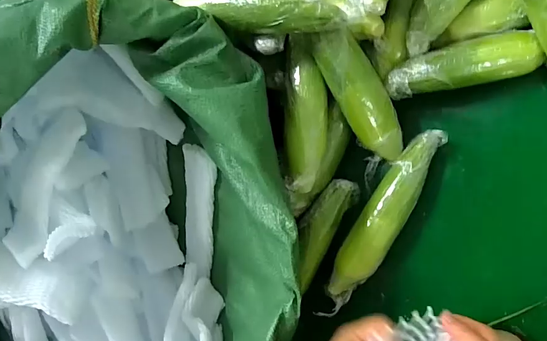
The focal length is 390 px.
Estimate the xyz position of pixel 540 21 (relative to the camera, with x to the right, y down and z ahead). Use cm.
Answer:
(26.9, -17.8, 32.3)

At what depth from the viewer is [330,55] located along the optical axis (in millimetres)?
407

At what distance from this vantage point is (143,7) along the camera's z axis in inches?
14.11

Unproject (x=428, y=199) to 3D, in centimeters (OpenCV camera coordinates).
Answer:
(19.8, 3.6, 46.5)

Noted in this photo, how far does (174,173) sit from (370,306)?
34.1 cm

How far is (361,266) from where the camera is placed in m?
0.463

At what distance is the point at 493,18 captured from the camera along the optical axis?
0.380m

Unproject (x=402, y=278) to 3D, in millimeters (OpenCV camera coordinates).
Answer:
(168, 143, 475)

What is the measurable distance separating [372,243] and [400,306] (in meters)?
0.104

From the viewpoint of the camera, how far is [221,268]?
0.533 metres

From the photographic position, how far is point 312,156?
444 mm

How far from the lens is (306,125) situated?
17.31 inches

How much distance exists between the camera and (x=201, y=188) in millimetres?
508

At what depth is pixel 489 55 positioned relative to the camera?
0.379 m
